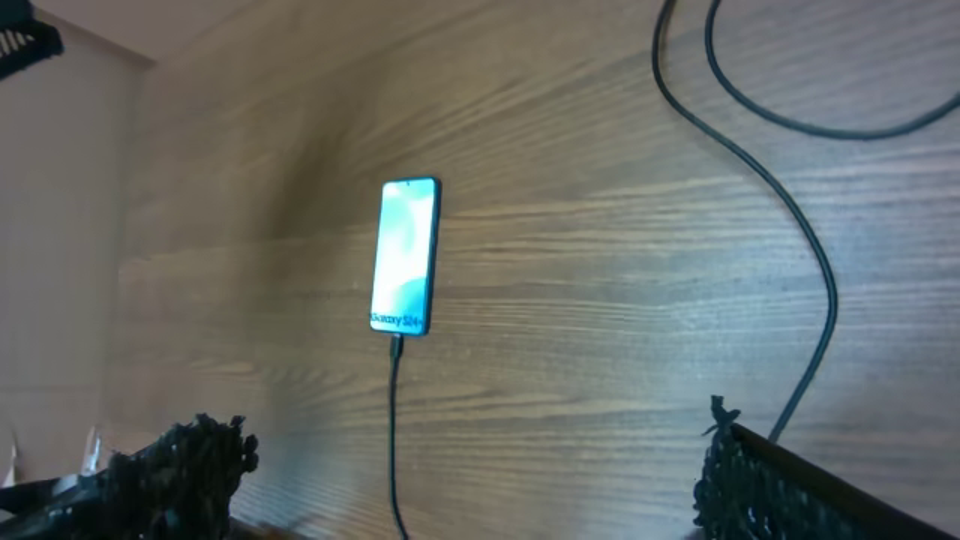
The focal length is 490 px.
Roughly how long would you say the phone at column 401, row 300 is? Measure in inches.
Around 6 in.
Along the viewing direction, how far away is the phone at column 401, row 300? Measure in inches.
Around 19 in.
